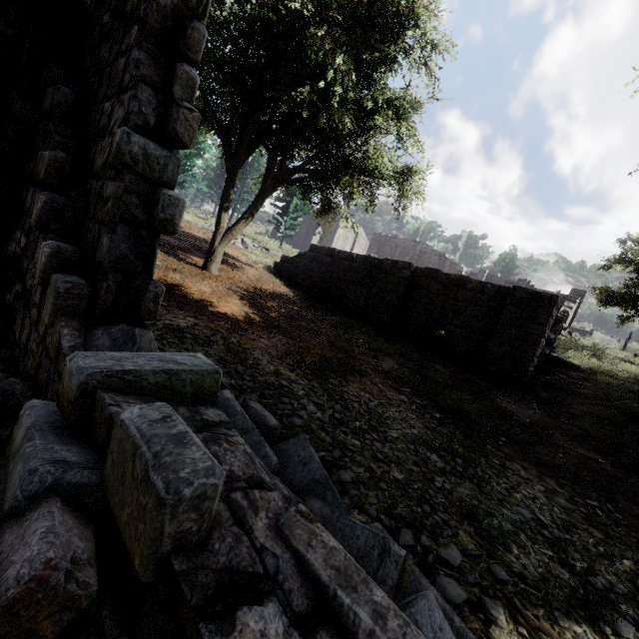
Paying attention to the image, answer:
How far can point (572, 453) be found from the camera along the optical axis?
6.44m

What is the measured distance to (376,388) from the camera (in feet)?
22.5

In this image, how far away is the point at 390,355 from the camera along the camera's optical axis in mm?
9758

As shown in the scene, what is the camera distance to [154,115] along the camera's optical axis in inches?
115

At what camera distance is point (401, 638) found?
114 centimetres

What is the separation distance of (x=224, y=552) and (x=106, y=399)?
894 millimetres

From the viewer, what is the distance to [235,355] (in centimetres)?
587

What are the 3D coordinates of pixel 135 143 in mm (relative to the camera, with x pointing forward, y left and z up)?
(2750, 1586, 1517)

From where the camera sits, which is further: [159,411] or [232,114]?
[232,114]

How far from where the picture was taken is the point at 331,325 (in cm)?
1082

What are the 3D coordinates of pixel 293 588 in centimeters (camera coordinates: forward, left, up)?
(120, 10, -101)

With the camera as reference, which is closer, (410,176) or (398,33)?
(398,33)

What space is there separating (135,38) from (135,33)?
0.07 meters

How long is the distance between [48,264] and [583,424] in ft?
33.6

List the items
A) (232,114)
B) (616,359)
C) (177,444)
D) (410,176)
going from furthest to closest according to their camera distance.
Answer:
(616,359)
(410,176)
(232,114)
(177,444)

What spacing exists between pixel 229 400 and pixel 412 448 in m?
2.95

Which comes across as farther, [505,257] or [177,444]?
[505,257]

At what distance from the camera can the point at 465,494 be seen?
4242 millimetres

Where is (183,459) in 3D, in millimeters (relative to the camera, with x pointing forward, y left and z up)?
(1073, 458, -471)

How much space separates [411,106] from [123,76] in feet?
30.8

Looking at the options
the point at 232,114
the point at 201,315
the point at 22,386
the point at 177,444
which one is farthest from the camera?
the point at 232,114

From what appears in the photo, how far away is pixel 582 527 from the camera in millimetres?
4336

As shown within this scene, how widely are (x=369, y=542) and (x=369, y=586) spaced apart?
0.77 meters
